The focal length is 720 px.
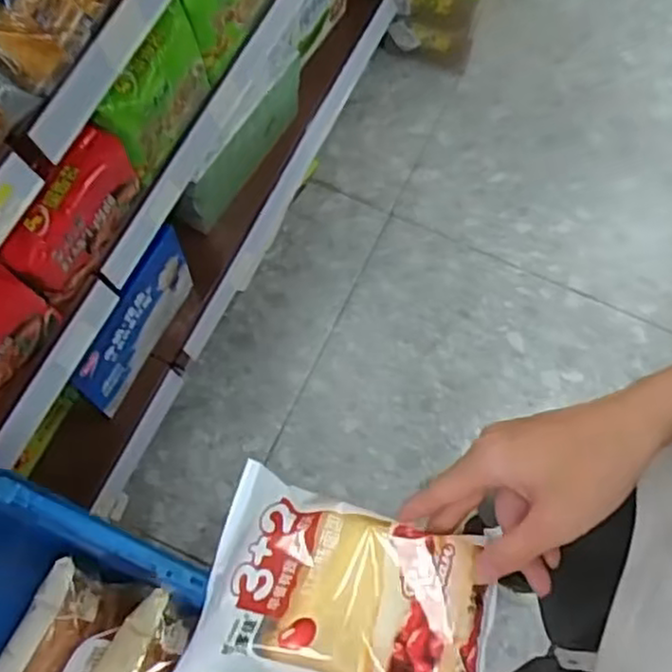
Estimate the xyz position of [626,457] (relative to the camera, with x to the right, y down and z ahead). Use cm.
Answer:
(14.2, 5.9, 34.4)

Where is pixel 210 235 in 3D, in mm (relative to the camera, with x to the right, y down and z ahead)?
(-227, -181, 1313)

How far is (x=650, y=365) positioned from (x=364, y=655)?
1158 mm

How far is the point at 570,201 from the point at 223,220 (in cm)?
72.9

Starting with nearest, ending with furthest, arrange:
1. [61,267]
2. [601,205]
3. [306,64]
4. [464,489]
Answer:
1. [464,489]
2. [61,267]
3. [306,64]
4. [601,205]

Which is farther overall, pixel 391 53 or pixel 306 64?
pixel 391 53

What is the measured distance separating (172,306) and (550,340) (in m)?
0.723

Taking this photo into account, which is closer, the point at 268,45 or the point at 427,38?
the point at 268,45

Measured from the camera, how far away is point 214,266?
134.6 centimetres

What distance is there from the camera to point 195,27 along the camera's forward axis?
93.9 cm

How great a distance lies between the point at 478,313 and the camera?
1.412m

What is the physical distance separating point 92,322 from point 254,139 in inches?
20.07

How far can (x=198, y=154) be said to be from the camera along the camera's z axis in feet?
3.518

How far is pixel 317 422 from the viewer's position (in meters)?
1.318

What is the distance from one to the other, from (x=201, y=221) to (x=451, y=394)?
55.6 centimetres

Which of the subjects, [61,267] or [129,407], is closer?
[61,267]

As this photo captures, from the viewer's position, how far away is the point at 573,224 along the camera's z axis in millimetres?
1497

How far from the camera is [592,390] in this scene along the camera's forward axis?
1.348 m

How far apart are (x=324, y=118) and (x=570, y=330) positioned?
649mm

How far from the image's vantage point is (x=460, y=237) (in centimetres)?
147.4

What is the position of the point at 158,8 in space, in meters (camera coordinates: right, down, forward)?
(-0.199, -0.368, 0.825)

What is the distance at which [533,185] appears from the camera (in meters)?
1.522

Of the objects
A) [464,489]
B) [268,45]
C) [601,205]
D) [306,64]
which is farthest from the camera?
[601,205]
